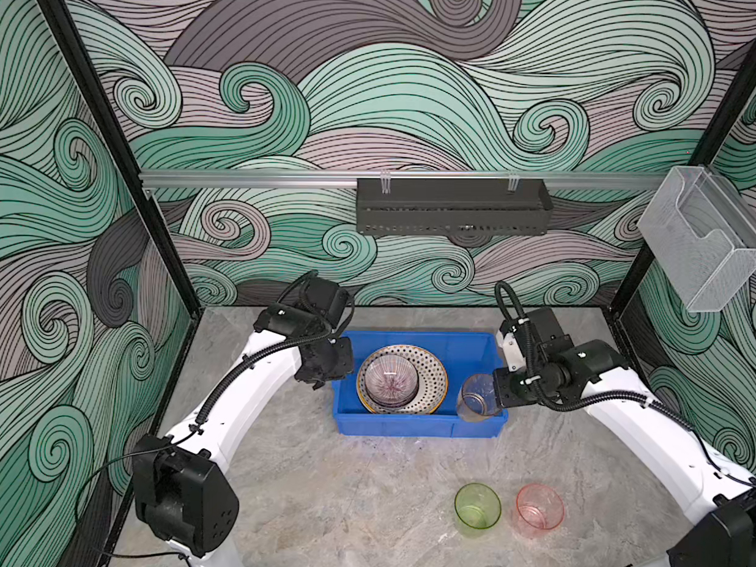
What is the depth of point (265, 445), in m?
0.973
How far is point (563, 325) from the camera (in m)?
1.199
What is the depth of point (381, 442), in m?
0.974
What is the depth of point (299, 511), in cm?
87.8
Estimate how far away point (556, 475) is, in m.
0.927
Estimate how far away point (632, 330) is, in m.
1.224
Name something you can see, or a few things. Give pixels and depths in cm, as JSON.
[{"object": "yellow rim dotted plate", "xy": [432, 374], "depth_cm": 103.7}, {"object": "pink striped bowl", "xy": [391, 379], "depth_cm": 98.8}, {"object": "green transparent cup", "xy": [478, 506], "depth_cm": 86.9}, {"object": "pink transparent cup", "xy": [539, 511], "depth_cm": 86.5}]
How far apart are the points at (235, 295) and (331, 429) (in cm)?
51.6
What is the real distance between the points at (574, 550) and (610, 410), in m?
0.442
